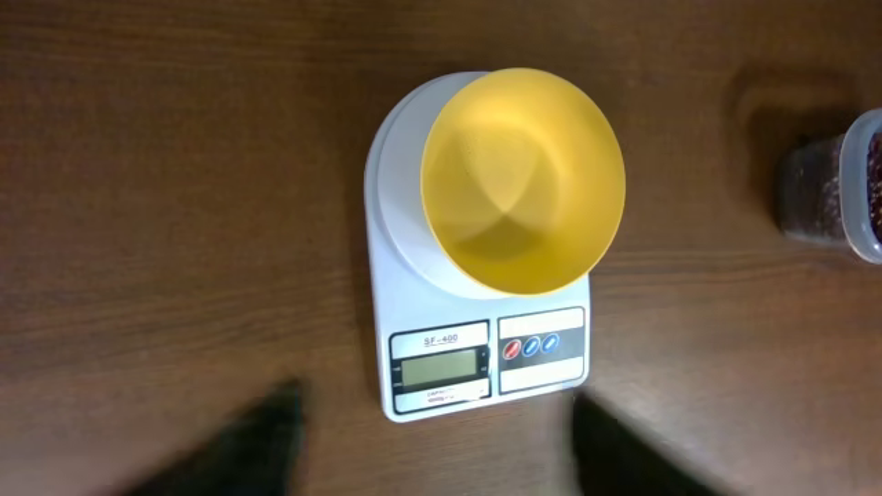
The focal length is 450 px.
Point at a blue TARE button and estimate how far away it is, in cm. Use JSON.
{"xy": [531, 346], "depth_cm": 31.1}
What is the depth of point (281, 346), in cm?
28.2
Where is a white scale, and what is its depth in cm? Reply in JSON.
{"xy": [478, 349], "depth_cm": 29.9}
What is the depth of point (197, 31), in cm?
26.6
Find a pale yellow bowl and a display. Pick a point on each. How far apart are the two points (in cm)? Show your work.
Pale yellow bowl: pixel (521, 172), depth ≈ 28.2 cm
Display: pixel (445, 365), depth ≈ 29.4 cm
Offset in the image plane ≈ 13.3 cm
Depth offset = 29.4 − 28.2 = 1.2 cm
Straight-line distance = √(offset in the image plane² + depth offset²) = √(13.3² + 1.2²) = 13.4 cm
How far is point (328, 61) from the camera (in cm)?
28.8
